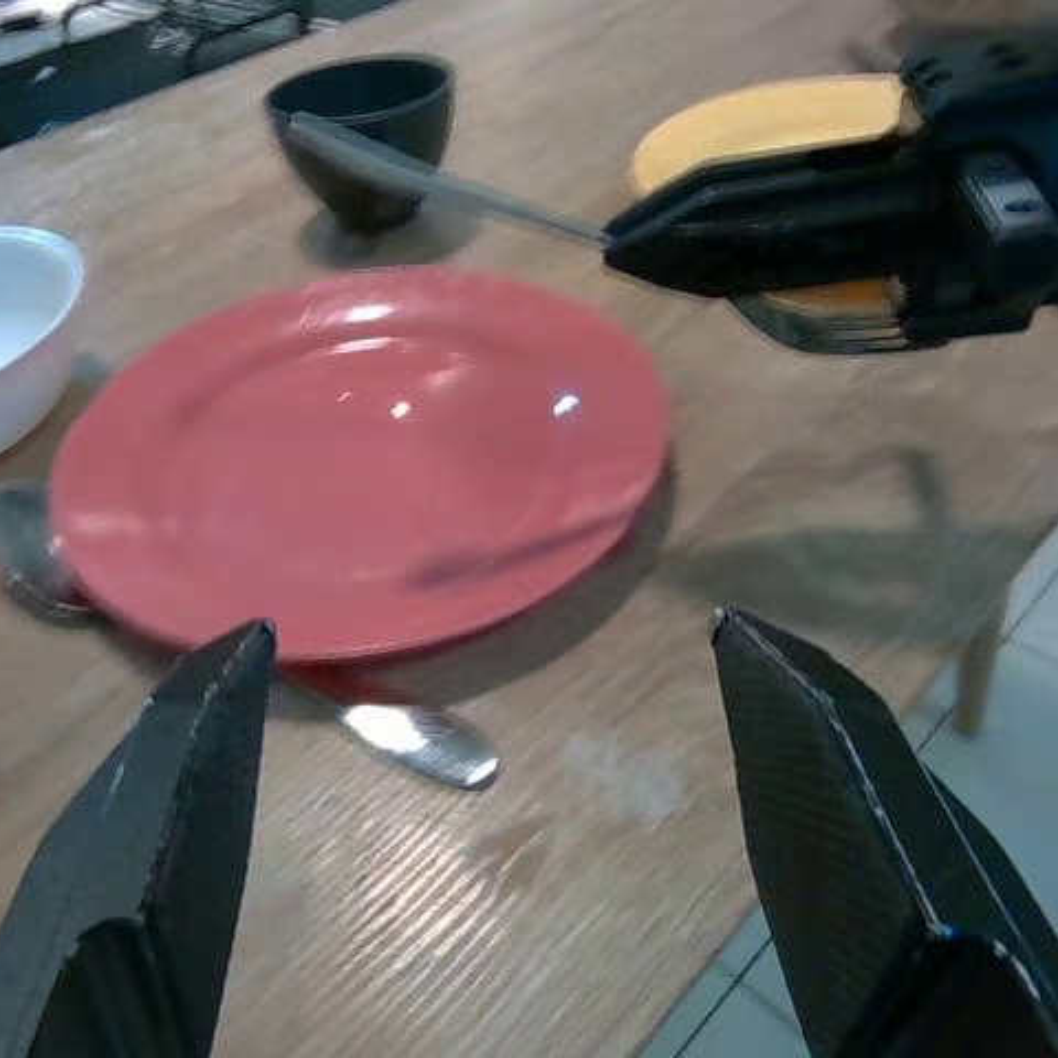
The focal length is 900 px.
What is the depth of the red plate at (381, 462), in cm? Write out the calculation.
Actual size ≈ 20.7 cm
Edges: (51, 528), (667, 405)
Size in the image = sqrt((667 - 51)^2 + (528 - 405)^2) = 628 px
Distance = focal length * actual size / size in the image = 900 * 20.7 / 628 = 29.7 cm
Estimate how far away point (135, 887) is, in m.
0.067
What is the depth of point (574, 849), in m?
0.210
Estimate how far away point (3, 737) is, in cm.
25.6
